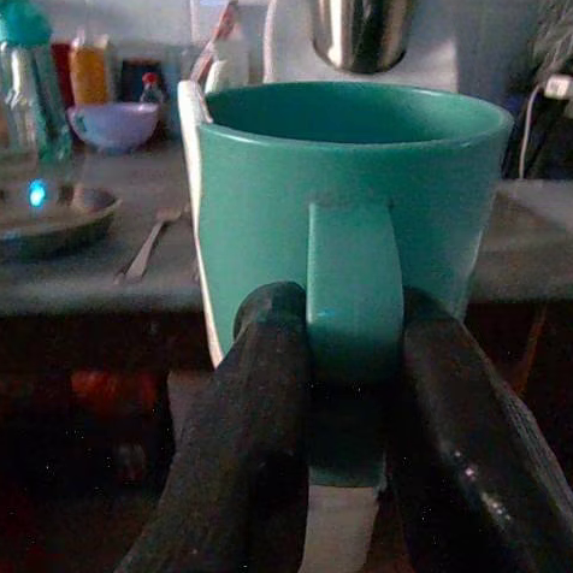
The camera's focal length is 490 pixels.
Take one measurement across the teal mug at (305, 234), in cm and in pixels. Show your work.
Actual size ≈ 6.8 cm
Opposite edges: (195, 234), (480, 234)
Size in the image = 480 - 195 = 285 px
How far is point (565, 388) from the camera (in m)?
0.449
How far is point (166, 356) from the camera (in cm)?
39.3
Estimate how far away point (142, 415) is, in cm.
104.4
